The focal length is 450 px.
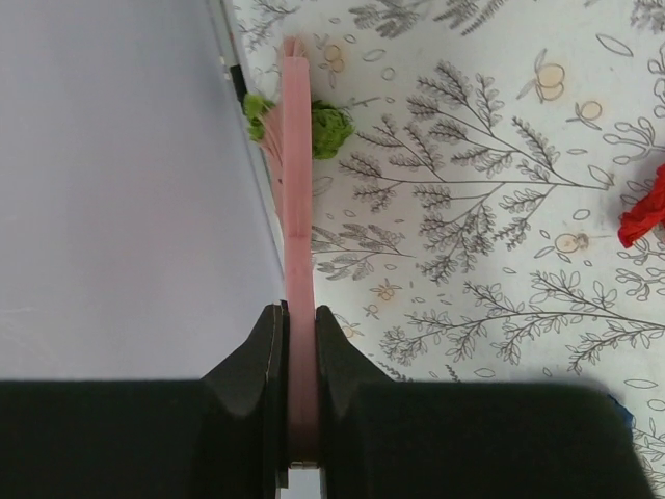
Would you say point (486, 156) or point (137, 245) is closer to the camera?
point (486, 156)

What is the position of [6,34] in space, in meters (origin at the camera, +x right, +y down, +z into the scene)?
(-0.151, -0.100, 0.198)

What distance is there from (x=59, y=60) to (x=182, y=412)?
9.79 inches

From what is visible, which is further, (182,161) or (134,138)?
(182,161)

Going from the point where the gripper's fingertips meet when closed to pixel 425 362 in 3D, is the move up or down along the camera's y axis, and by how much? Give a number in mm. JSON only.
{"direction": "down", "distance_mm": 44}

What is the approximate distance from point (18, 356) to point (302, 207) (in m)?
0.153

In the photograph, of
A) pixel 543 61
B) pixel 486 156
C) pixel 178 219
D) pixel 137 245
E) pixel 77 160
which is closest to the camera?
pixel 543 61

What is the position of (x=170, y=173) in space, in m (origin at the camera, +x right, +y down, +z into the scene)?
(-0.099, -0.047, 0.269)

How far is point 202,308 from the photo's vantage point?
283mm

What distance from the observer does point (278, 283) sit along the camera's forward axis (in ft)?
1.112

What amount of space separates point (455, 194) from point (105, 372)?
201mm

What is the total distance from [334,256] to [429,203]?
0.068 m

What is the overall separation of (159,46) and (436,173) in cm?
18.5

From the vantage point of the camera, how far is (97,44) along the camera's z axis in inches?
9.23

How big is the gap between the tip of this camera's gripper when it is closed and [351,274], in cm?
11.6

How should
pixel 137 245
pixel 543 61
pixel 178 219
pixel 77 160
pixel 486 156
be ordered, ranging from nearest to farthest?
pixel 543 61, pixel 486 156, pixel 77 160, pixel 137 245, pixel 178 219

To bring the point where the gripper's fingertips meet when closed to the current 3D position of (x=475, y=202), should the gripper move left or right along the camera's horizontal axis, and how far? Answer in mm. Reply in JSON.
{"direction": "right", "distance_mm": 76}

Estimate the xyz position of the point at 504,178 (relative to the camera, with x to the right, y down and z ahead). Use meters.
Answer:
(0.076, -0.032, 0.202)

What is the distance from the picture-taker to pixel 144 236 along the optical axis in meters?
0.253

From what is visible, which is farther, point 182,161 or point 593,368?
point 182,161

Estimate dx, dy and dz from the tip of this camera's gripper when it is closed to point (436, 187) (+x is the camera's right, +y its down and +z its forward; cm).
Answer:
(6.0, -5.0, 7.0)

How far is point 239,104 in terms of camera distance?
1.037 feet

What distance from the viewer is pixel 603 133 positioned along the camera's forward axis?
0.583ft

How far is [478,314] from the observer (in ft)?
0.755

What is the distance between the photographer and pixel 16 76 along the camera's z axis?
0.201 m

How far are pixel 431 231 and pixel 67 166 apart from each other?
187 mm

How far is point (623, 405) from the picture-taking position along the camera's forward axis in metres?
0.208
